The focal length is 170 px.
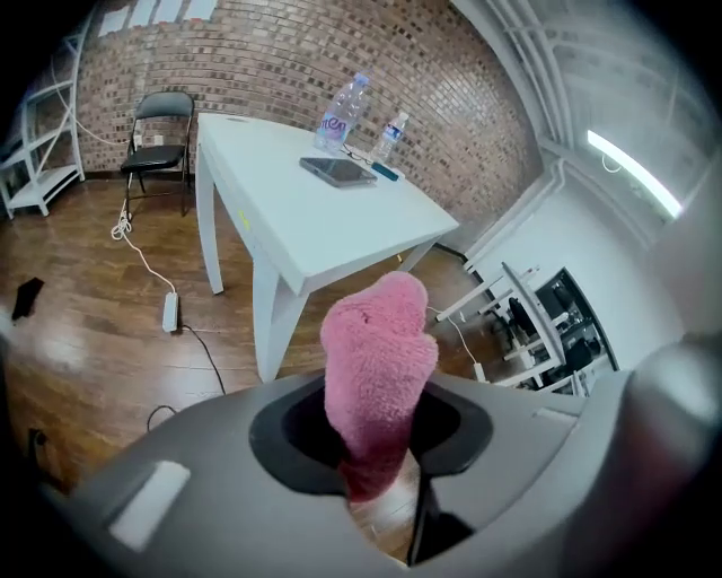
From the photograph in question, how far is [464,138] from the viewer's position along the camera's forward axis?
132.5cm

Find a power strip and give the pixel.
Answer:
(170, 313)

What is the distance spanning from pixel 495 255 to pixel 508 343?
149.0 centimetres

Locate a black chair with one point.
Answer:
(161, 137)

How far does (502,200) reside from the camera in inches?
83.93

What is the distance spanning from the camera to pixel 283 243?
0.136m

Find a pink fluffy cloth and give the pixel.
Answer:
(378,367)

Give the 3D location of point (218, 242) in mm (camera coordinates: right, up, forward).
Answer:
(-907, 265, 863)

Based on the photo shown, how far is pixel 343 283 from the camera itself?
3.921 ft

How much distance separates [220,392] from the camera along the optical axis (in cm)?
49.0

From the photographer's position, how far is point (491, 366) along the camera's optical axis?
1.460 m

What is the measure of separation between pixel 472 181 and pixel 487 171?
0.279 meters

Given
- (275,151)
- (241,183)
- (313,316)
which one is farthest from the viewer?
(313,316)

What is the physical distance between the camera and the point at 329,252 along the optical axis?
0.521ft

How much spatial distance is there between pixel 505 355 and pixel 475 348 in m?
0.798

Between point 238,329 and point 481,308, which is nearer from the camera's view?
point 238,329

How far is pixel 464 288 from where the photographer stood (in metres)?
2.245

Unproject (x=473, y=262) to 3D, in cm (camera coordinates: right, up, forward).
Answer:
(200.5, 40.1, 279.4)

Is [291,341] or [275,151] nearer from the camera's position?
[275,151]

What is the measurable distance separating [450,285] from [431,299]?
658mm
